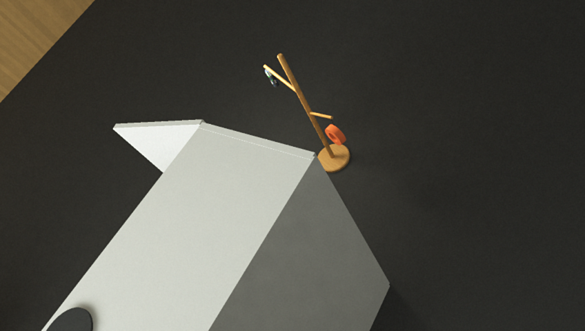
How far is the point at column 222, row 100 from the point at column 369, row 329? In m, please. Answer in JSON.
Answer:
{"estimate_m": 1.17}
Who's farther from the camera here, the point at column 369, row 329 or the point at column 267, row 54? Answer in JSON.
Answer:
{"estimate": "point at column 267, row 54"}
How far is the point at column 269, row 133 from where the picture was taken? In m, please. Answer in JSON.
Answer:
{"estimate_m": 1.48}
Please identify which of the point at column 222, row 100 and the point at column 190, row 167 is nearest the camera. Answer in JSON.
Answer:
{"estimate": "point at column 190, row 167"}
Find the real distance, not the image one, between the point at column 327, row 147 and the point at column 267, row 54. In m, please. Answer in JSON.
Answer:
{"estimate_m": 0.77}
